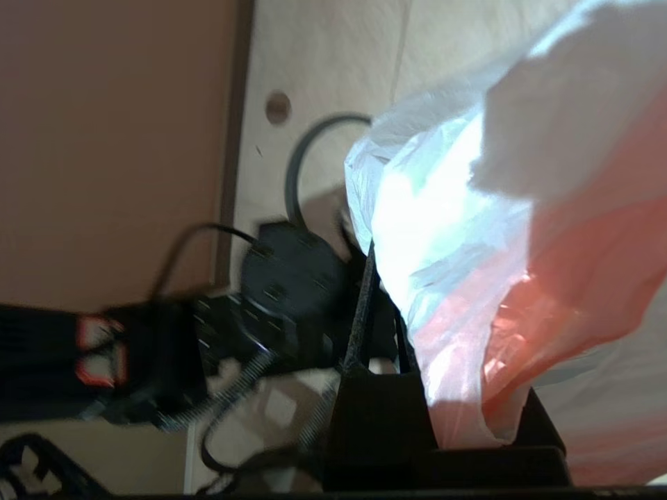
farther target (the point at (7, 50), the point at (251, 121)) - the point at (251, 121)
farther target (the point at (19, 116), the point at (103, 155)) - the point at (103, 155)
the point at (45, 89) / the point at (103, 155) distance - 4.1 inches
lens-to-point at (353, 32) distance - 25.5 inches
sensor-to-point at (78, 73) distance - 23.2 inches
the point at (45, 89) observed depth - 22.3 inches
range the point at (78, 73) to the point at (19, 116) - 3.4 inches
